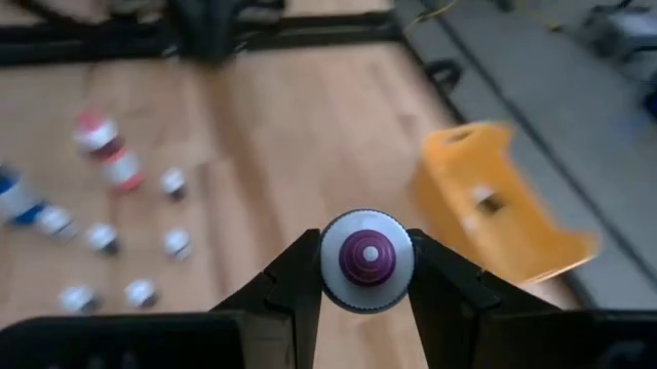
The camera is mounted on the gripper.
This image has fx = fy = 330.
Let me check the distance from the surface at [193, 234] to the surface at [68, 298].
(A) 0.12 meters
(B) 0.19 meters
Answer: A
Let me check the distance from the surface at [400, 230] to the surface at [582, 112].
(A) 5.32 meters
(B) 2.62 meters
Answer: B
Let me check the distance from the surface at [177, 58] to the surface at [235, 259].
(A) 0.78 meters
(B) 0.36 meters
Answer: B
How far from the camera would you say the surface at [582, 112] is?
(A) 0.52 meters
(B) 2.12 meters
(C) 1.05 meters
Answer: B
Give me the depth of the surface at [193, 234].
(A) 0.38 meters
(B) 0.26 meters
Answer: A
